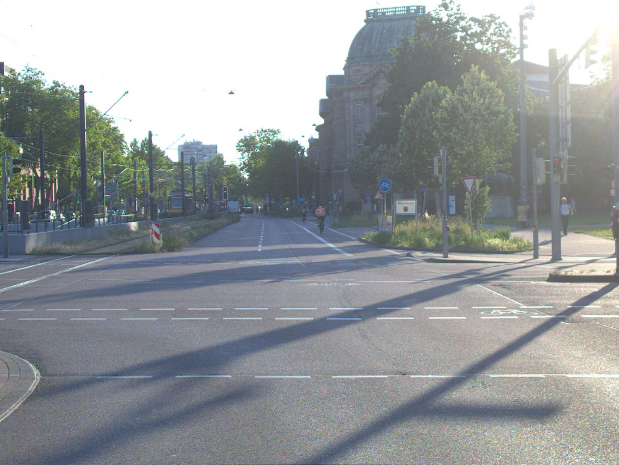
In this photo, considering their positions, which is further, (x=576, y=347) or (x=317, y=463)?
(x=576, y=347)

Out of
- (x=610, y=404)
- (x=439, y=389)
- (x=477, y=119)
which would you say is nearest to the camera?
(x=610, y=404)

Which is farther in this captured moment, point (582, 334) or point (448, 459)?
point (582, 334)

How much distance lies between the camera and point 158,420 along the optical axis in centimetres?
955

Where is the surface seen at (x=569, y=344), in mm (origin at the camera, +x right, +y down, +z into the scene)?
(2915, 1245, 14923)

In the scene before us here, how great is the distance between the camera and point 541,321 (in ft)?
58.0

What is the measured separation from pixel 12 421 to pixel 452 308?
11370 millimetres

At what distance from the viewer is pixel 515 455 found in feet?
27.3

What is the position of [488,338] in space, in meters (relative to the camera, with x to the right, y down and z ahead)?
(2.09, 1.23, 15.55)

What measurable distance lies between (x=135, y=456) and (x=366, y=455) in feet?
4.73

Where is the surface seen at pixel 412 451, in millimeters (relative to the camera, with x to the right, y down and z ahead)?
(657, 1384, 8450)

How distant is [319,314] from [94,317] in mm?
3201

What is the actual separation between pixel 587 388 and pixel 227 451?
4350 millimetres

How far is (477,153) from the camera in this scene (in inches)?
2175

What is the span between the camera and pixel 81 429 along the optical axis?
9219mm

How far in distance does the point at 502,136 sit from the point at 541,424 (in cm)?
4660

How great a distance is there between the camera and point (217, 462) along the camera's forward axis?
8078mm

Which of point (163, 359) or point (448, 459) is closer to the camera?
point (448, 459)

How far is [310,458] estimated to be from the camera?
8.13 m

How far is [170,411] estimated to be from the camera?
33.1 feet

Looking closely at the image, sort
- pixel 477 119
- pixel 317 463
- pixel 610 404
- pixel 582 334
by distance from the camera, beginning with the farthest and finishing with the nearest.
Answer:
pixel 477 119 > pixel 582 334 > pixel 610 404 > pixel 317 463

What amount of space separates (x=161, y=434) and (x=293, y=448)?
3.43 ft

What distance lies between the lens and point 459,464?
796 cm
